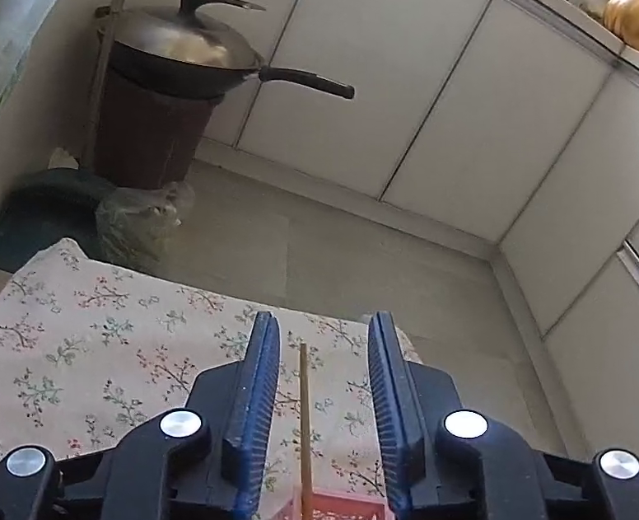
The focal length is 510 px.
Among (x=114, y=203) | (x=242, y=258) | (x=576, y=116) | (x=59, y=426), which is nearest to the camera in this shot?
(x=59, y=426)

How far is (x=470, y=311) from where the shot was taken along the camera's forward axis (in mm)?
1296

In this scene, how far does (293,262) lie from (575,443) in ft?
2.517

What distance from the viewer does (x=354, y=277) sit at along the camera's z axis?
1220 mm

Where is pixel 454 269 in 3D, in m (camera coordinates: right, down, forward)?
(0.385, 0.032, 1.422)

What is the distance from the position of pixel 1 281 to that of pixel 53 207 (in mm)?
174

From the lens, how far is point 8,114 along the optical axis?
2.286 ft

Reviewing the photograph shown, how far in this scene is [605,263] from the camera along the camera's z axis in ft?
3.376

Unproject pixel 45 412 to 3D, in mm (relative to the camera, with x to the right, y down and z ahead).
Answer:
(-241, 141, 390)

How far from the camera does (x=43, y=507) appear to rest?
0.204 ft

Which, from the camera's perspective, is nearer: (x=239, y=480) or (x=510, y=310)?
(x=239, y=480)

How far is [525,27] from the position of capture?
1.055m

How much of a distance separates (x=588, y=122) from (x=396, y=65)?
55.0 cm

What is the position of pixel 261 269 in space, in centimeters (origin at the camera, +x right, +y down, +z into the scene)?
(-12.6, 2.0, 110.2)

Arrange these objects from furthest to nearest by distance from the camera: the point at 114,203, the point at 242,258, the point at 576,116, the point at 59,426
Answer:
1. the point at 576,116
2. the point at 242,258
3. the point at 114,203
4. the point at 59,426

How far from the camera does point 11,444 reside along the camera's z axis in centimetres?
35.3

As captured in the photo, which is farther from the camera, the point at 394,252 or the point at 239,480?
the point at 394,252

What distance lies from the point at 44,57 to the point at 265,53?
515mm

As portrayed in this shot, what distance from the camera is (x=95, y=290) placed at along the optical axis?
1.697 ft

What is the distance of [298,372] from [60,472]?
1.605 feet

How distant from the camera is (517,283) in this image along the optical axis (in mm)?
1345

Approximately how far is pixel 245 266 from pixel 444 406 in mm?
1011

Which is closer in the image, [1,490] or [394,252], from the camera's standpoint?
[1,490]
